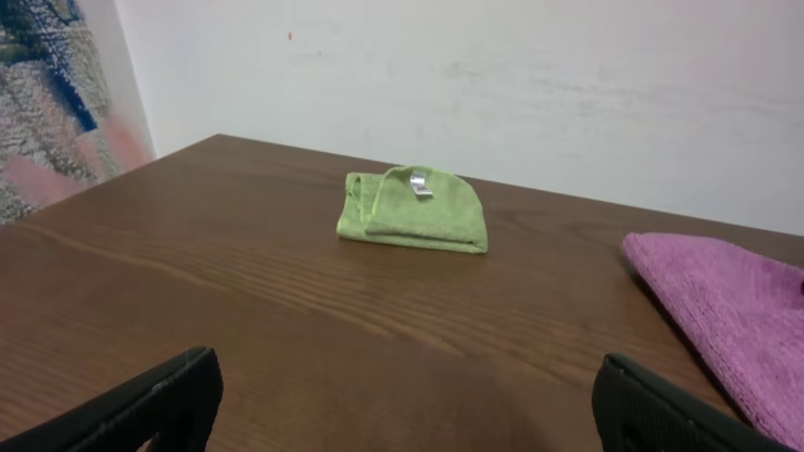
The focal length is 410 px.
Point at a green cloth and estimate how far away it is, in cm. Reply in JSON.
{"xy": [392, 217], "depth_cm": 45.5}
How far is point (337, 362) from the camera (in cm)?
31.4
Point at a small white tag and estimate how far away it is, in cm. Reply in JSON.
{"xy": [417, 176], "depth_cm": 50.0}
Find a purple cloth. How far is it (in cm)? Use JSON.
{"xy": [726, 290], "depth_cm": 36.5}
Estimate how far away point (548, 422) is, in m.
0.279
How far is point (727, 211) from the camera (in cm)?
56.9
